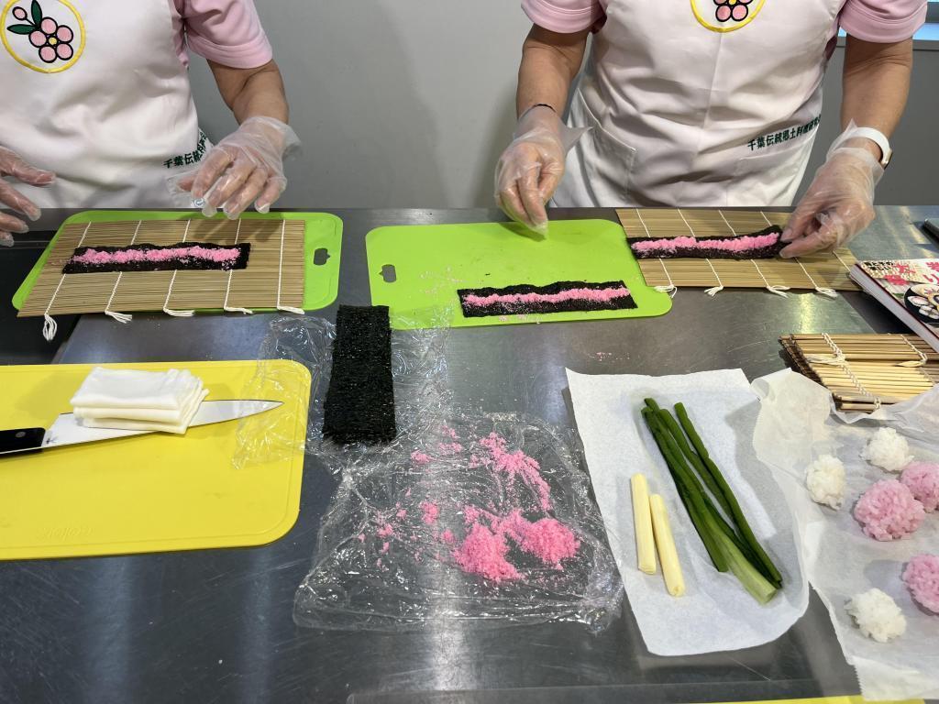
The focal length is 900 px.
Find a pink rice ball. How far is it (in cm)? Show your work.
Position in the image: (889, 511)
Opposite edges: (855, 509), (925, 513)
Apparent span = √((925 − 855)² + (513 − 509)²) = 70 px
Physical span ≈ 5.6 cm
Depth = focal length × physical span / apparent span = 900 × 5.6 / 70 = 72.0 cm
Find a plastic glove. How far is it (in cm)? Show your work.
Position in the image: (534, 166)
Opposite edges: (517, 222), (549, 108)
Apparent span = √((549 − 517)² + (222 − 108)²) = 118 px
Physical span ≈ 13.6 cm
Depth = focal length × physical span / apparent span = 900 × 13.6 / 118 = 103.7 cm
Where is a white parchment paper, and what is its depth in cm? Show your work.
Position in the image: (747, 479)
Opposite edges: (635, 376), (742, 646)
Apparent span = √((742 − 635)² + (646 − 376)²) = 290 px
Physical span ≈ 23.9 cm
Depth = focal length × physical span / apparent span = 900 × 23.9 / 290 = 74.2 cm
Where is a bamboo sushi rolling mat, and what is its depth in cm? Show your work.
Position in the image: (173, 287)
Opposite edges: (36, 281), (303, 262)
Apparent span = √((303 − 36)² + (281 − 262)²) = 268 px
Physical span ≈ 27.3 cm
Depth = focal length × physical span / apparent span = 900 × 27.3 / 268 = 91.7 cm
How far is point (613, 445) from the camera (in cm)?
78.0
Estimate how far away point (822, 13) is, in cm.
103.4
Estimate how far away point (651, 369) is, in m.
0.86
